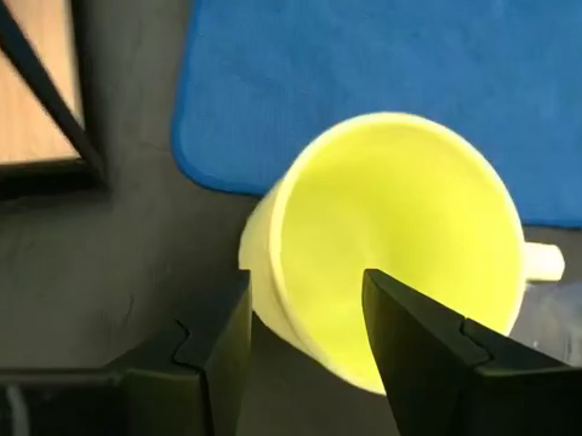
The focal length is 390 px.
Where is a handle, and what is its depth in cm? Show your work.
Location: (543, 258)
Opposite edges: (544, 245), (544, 280)
Size in pixels = 280 - 245 = 35 px
True size: about 1.3 cm
Distance from the camera = focal length * true size / size in pixels = 390 * 1.3 / 35 = 14.5 cm
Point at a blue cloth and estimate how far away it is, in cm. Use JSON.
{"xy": [486, 66], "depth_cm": 24.5}
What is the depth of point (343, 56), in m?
0.222
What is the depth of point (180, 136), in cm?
19.2
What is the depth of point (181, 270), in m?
0.185
